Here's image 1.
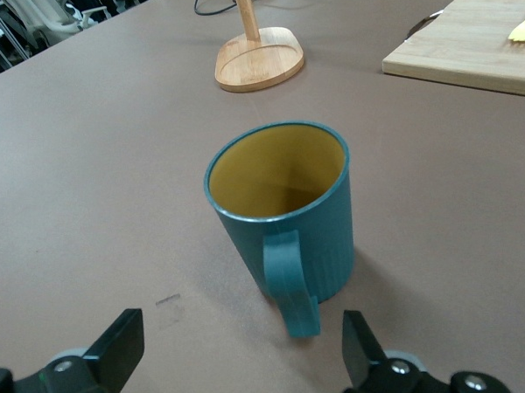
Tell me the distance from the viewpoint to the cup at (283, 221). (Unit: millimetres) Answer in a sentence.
The cup at (283, 221) appears at a camera distance of 161 millimeters.

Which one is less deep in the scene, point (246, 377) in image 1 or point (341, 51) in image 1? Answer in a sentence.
The nearer to the camera, of point (246, 377) in image 1 and point (341, 51) in image 1, is point (246, 377) in image 1.

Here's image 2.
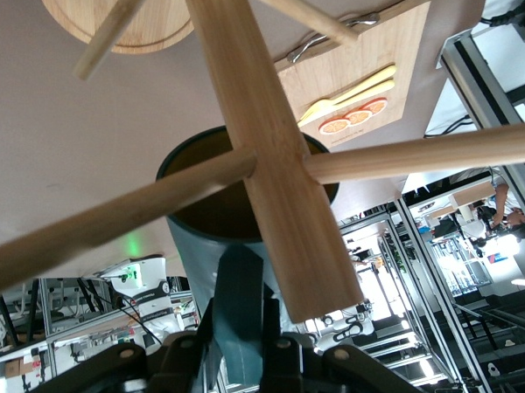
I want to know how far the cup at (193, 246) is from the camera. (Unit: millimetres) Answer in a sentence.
The cup at (193, 246) is at a depth of 134 millimeters.

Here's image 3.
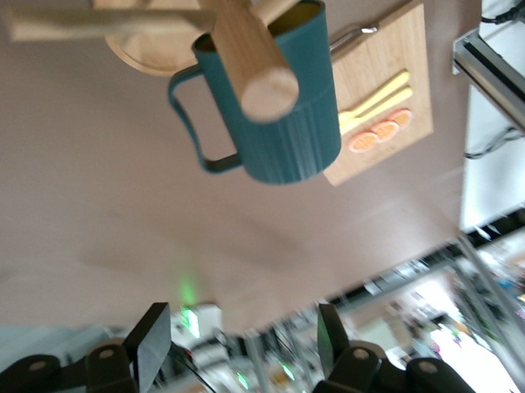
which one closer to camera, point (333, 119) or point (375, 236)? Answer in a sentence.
Between point (333, 119) and point (375, 236), the one closer to the camera is point (333, 119).

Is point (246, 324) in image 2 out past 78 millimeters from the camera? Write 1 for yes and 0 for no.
1

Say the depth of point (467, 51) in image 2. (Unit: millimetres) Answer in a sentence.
Point (467, 51) in image 2 appears at a camera distance of 510 millimeters.

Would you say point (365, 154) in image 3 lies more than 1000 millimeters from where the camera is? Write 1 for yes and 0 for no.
0

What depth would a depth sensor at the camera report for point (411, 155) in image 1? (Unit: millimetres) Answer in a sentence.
The camera is separated from point (411, 155) in image 1 by 306 millimeters.

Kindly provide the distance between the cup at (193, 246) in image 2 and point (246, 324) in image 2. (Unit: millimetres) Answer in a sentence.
A string stretched from the cup at (193, 246) in image 2 to point (246, 324) in image 2 would measure 37 millimeters.

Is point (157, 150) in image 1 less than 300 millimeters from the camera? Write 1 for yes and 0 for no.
0

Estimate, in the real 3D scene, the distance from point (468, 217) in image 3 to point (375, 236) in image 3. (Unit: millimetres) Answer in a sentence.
Between point (468, 217) in image 3 and point (375, 236) in image 3, the distance is 479 millimeters.

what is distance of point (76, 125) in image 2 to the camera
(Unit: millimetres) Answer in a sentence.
Point (76, 125) in image 2 sits 430 millimeters from the camera.

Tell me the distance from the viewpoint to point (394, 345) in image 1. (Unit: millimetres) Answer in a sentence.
Point (394, 345) in image 1 lies at roughly 197 millimeters from the camera.

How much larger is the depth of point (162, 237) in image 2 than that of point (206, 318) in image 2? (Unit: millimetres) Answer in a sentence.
The range offset of point (162, 237) in image 2 beyond point (206, 318) in image 2 is 889 millimeters.

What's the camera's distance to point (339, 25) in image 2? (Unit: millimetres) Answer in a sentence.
The distance between the lens and point (339, 25) in image 2 is 183 millimeters.

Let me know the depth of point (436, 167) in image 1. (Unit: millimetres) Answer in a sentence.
Point (436, 167) in image 1 has a depth from the camera of 289 millimeters.

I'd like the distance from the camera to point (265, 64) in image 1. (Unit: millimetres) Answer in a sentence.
Point (265, 64) in image 1 sits 505 millimeters from the camera.

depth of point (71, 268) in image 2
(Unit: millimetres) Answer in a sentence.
The distance from the camera to point (71, 268) in image 2 is 1038 millimeters.

